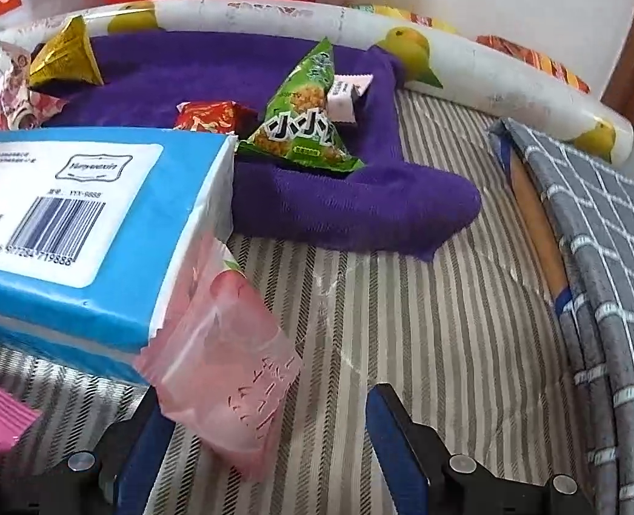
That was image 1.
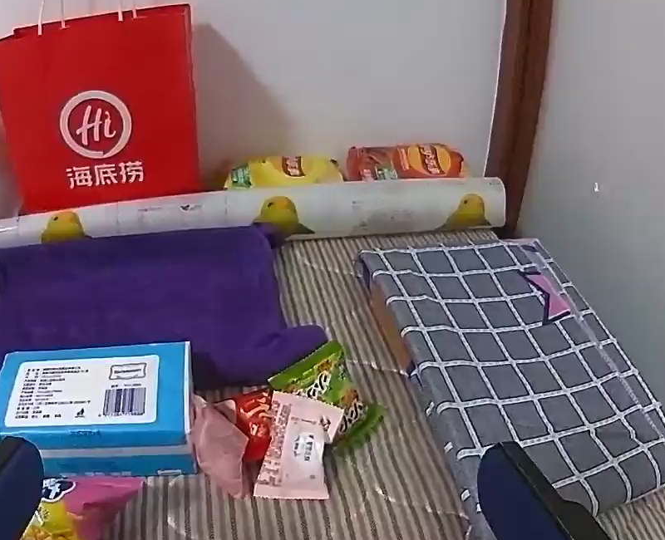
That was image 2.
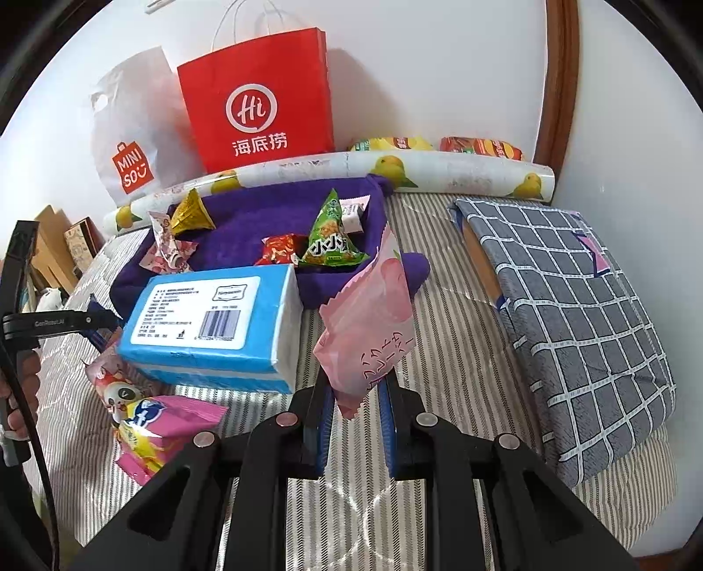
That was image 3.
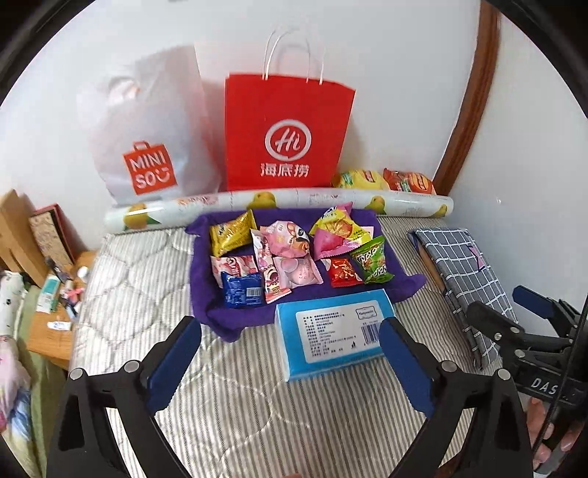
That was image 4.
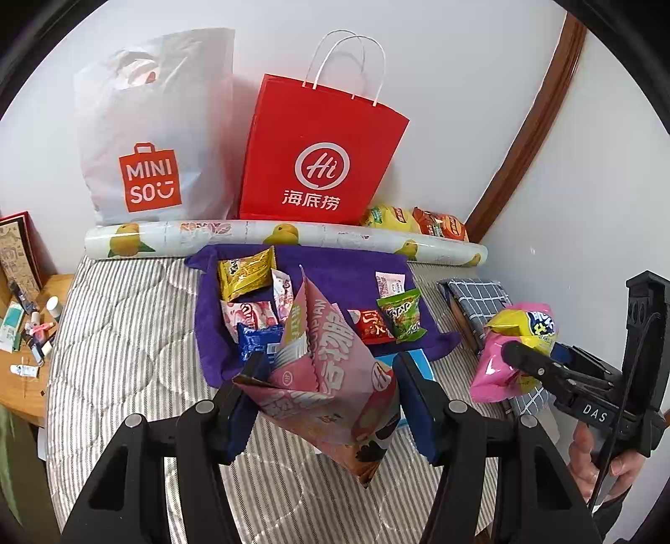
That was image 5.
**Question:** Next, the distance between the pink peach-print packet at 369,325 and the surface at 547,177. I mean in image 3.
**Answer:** approx. 46.2 centimetres

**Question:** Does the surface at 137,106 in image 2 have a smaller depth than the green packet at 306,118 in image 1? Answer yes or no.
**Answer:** no

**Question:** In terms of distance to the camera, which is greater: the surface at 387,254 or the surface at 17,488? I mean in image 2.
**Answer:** the surface at 387,254

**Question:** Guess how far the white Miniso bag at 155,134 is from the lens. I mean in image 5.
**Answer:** approx. 21.4 centimetres

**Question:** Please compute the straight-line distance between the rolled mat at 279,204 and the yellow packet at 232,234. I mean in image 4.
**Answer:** approx. 11.3 centimetres

